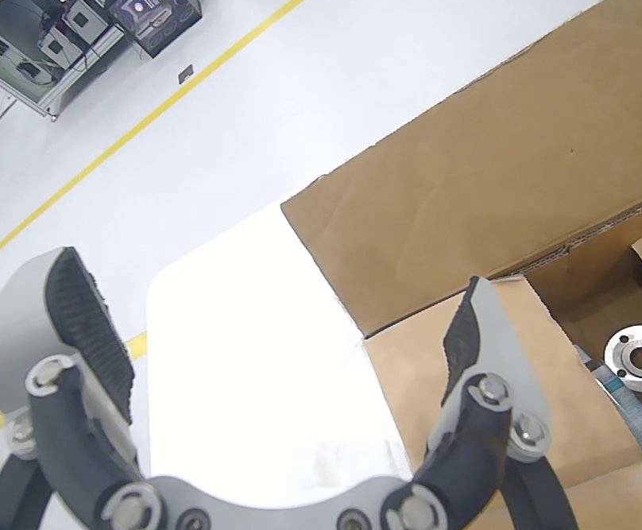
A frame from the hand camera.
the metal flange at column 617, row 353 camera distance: 13.9 inches.
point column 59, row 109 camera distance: 113.4 inches.
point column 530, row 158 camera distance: 9.6 inches.
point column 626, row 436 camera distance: 8.3 inches.
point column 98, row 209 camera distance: 79.3 inches.
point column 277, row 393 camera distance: 19.3 inches.
